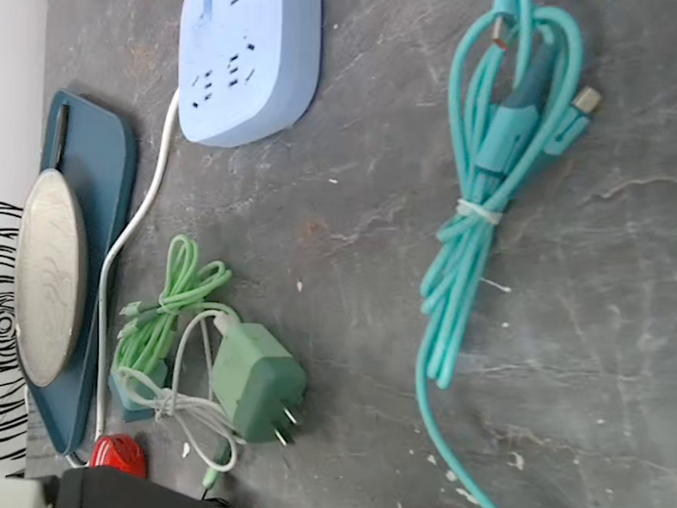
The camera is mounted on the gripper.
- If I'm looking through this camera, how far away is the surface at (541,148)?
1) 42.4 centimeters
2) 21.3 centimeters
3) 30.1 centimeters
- 2
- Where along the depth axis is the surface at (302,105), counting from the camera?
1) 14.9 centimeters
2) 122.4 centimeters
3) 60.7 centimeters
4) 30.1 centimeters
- 4
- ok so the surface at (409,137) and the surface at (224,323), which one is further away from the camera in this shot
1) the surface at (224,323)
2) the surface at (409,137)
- 1
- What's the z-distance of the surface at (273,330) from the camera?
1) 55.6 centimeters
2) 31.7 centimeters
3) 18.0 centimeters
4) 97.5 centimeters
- 2
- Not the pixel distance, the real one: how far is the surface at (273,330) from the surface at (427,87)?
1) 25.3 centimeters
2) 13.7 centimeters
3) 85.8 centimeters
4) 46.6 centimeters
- 2
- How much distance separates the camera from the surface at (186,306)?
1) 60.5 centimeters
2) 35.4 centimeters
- 2
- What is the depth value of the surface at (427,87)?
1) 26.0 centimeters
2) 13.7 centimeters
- 1
